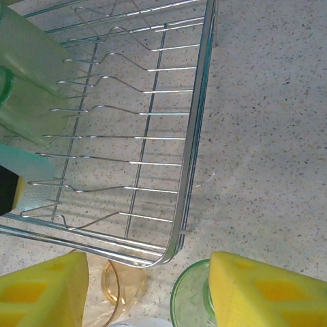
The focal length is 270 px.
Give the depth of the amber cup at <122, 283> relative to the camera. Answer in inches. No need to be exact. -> approx. 12 in
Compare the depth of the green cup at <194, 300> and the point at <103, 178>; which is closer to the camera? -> the green cup at <194, 300>
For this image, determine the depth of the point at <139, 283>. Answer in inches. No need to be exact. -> approx. 11 in
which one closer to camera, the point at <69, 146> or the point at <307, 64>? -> the point at <307, 64>
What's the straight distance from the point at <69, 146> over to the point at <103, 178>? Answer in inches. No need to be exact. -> approx. 3 in
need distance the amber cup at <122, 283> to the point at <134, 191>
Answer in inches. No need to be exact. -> approx. 4 in
